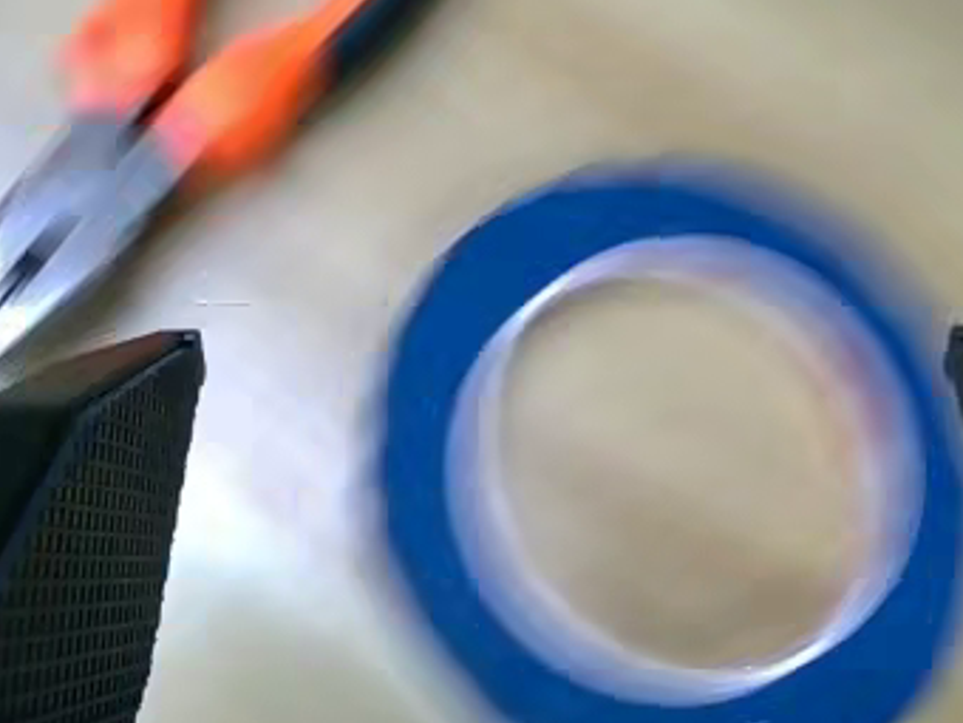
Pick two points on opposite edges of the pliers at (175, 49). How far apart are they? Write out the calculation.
True size ≈ 4.2 cm
Edges: (100, 0), (295, 127)
Size in pixels = √((295 - 100)² + (127 - 0)²) = 233 px
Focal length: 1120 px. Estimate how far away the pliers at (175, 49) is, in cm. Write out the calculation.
Distance = focal length × true size / size in pixels = 1120 × 4.2 / 233 = 20.2 cm
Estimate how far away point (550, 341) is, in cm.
20.7
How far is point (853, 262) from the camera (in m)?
0.221
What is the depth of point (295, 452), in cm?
19.4
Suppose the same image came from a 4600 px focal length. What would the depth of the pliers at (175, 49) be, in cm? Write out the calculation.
Distance = focal length × true size / size in pixels = 4600 × 4.2 / 233 = 82.9 cm
